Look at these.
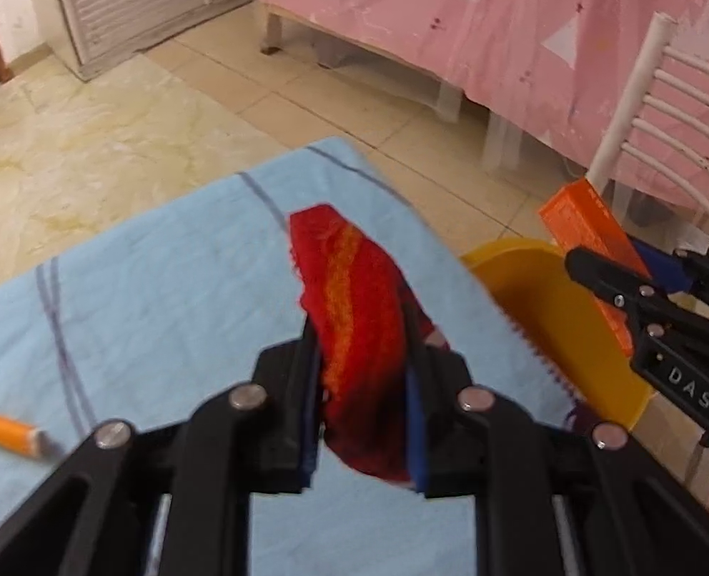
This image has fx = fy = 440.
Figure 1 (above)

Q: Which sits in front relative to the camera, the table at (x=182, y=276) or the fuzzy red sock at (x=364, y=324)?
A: fuzzy red sock
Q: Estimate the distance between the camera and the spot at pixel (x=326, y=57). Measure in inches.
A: 64.5
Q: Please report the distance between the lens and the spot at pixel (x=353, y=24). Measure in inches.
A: 51.9
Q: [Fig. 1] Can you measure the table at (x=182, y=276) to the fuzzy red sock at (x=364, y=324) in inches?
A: 7.7
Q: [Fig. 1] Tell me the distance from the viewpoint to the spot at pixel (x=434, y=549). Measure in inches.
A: 7.3
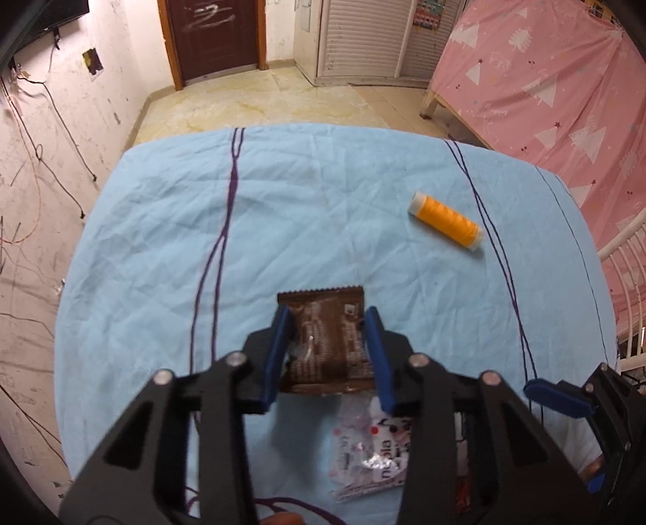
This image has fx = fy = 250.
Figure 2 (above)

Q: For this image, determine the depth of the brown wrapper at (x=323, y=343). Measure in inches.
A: 4.4
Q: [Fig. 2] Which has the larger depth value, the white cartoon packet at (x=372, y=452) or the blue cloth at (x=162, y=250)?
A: blue cloth
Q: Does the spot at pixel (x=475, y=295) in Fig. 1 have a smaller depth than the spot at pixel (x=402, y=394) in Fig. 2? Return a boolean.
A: False
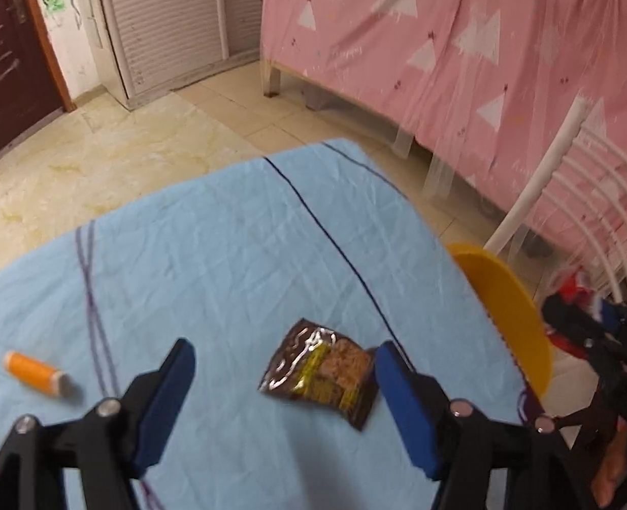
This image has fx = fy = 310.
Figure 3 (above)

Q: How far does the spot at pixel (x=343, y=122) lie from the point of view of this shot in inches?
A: 62.0
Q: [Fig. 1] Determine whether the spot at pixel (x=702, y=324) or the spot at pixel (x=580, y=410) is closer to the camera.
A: spot at pixel (x=702, y=324)
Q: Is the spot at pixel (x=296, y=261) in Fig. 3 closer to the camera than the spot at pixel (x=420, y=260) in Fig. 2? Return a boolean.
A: False
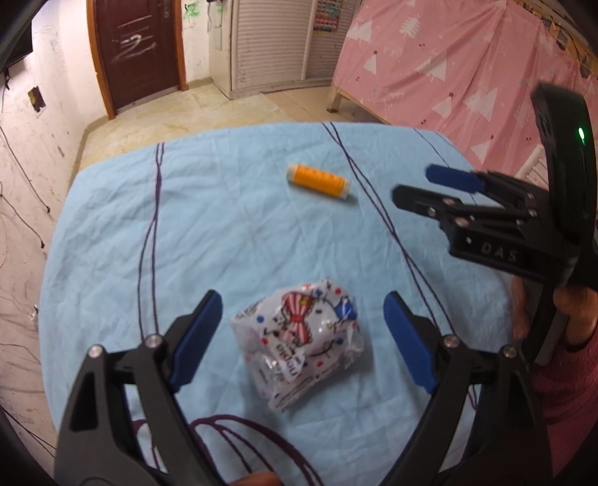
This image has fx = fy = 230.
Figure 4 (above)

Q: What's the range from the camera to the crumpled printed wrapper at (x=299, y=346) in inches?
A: 4.4
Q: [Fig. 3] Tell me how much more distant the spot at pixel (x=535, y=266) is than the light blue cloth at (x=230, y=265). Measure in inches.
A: 39.7
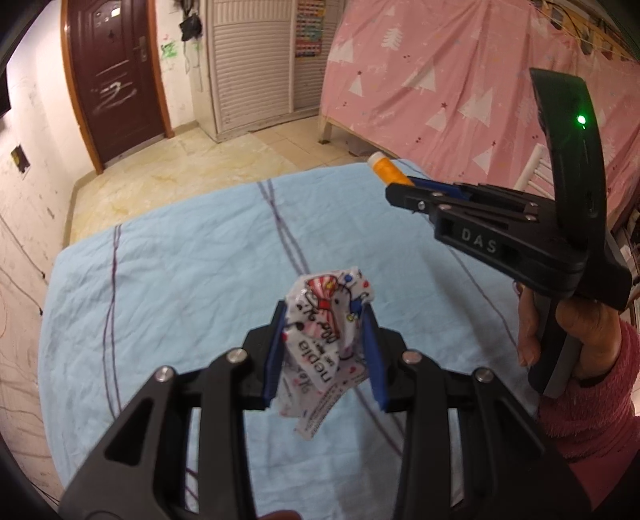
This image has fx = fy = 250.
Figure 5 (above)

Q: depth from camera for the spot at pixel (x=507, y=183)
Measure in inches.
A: 38.8
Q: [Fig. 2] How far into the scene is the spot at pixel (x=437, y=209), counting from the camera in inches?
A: 6.1
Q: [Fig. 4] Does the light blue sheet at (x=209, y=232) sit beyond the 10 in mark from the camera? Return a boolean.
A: False
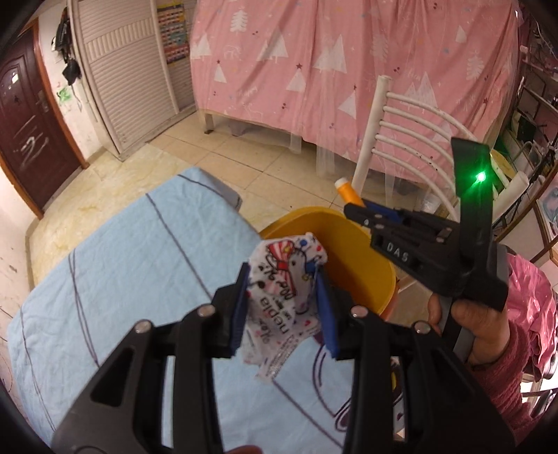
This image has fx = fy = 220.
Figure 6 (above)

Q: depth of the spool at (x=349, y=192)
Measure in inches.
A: 9.0
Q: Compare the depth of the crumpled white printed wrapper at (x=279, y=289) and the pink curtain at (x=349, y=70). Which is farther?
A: pink curtain
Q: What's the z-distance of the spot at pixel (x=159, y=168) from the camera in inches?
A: 58.6
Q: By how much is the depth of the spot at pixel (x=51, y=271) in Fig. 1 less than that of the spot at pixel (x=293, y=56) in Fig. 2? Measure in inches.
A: 62.4
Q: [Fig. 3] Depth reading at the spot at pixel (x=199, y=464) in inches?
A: 5.0
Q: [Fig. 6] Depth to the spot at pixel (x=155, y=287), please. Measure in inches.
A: 7.4
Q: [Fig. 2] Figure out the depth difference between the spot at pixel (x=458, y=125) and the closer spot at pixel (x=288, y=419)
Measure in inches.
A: 53.4
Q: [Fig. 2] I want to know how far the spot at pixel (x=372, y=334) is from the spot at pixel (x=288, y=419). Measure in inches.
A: 2.4
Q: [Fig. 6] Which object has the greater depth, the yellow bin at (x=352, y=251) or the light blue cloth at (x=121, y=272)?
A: yellow bin
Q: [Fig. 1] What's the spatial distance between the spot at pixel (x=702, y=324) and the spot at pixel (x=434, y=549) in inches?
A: 6.1
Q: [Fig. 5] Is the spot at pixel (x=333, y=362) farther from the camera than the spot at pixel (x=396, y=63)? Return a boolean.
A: False
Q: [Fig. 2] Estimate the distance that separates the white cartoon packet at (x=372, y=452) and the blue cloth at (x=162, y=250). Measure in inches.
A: 6.5
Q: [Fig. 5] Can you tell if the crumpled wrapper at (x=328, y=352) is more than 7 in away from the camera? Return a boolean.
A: False
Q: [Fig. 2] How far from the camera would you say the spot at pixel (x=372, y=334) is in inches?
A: 3.9
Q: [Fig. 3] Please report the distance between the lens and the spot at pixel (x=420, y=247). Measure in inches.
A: 8.6
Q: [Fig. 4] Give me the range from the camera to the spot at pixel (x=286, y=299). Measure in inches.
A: 4.9
